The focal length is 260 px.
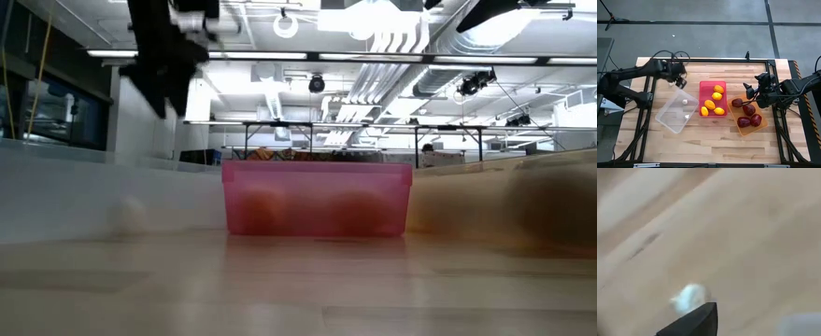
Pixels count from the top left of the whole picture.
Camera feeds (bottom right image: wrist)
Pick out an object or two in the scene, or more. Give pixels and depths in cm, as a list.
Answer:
- loose garlic bulb (690, 296): 28.5 cm

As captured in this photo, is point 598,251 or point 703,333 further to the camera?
point 598,251

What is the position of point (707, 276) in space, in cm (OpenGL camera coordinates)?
(-0.1, -2.7, -28.5)

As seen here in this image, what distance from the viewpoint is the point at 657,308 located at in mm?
299

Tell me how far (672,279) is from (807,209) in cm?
16.6

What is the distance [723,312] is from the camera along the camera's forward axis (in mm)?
277

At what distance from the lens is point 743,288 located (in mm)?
273

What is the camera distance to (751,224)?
0.904 feet

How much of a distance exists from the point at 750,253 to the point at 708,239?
49 mm

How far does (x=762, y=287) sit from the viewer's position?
267 mm

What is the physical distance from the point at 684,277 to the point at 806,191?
16.3cm

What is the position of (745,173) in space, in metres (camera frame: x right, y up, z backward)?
(0.041, 0.086, -0.281)

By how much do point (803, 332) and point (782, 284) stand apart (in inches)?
2.17

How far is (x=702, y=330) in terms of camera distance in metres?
0.09

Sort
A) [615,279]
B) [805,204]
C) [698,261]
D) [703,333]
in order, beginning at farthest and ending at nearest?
[615,279] → [698,261] → [805,204] → [703,333]

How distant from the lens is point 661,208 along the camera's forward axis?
1.005ft

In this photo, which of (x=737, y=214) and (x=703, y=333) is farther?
(x=737, y=214)

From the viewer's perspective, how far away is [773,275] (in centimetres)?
26.4
